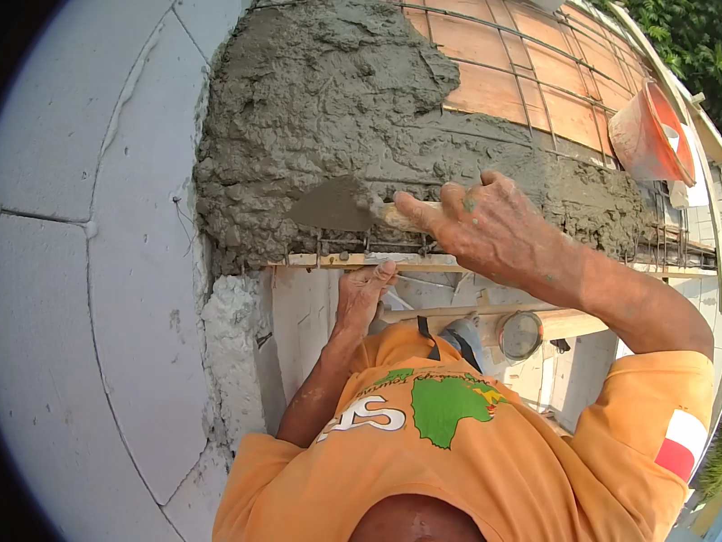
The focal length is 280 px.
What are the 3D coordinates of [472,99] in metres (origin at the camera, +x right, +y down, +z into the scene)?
(0.179, -0.293, 0.374)

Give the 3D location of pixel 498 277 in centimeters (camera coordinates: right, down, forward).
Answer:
(10.8, 0.5, 19.9)

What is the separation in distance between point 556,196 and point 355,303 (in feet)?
1.21

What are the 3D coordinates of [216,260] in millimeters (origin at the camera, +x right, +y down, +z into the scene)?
(-227, -17, 392)

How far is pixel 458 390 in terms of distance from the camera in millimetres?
256

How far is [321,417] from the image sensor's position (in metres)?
0.36

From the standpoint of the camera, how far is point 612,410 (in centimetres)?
14.2

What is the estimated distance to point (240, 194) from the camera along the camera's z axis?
1.186ft

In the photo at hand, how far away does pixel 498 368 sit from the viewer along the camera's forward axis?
339.9cm

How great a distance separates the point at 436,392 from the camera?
25.9 centimetres

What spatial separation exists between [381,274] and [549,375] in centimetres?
452.4

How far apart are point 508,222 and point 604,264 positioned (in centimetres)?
8.9

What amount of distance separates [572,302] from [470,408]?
5.31 inches

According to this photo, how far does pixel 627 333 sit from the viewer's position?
0.15 m

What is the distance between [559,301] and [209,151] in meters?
0.48

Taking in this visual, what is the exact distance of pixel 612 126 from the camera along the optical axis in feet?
1.13

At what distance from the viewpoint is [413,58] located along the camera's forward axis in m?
0.35
